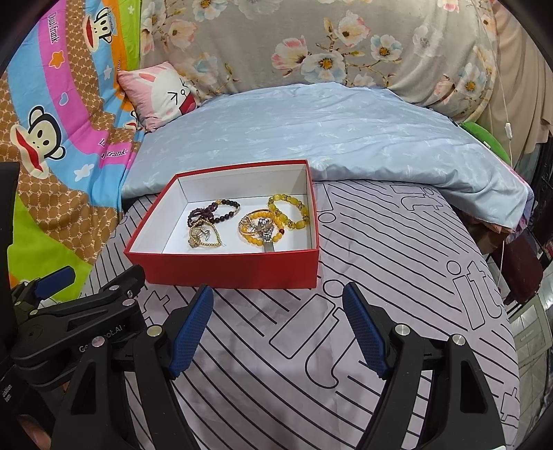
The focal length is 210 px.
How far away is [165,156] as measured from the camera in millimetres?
473

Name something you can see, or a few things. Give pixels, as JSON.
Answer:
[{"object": "gold bangle", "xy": [252, 225]}]

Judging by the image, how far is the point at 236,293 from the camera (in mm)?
236

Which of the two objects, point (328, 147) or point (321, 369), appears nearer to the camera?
point (321, 369)

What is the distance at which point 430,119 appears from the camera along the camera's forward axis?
64.1 cm

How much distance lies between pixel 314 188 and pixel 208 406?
350mm

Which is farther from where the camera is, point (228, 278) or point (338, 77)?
point (338, 77)

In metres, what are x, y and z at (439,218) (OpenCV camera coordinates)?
(0.270, -0.025, 0.283)

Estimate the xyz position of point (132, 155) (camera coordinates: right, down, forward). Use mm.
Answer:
(-430, -229, 499)

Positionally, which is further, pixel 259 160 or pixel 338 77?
pixel 338 77

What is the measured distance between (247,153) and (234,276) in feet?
0.94

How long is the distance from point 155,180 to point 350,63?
1.00m

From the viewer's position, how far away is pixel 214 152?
0.44 m

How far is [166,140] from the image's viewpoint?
574 millimetres

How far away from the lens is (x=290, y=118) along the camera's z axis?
1.878 ft

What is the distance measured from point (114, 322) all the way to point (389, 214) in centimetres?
34.4

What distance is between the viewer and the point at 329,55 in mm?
733

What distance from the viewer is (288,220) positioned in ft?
0.99
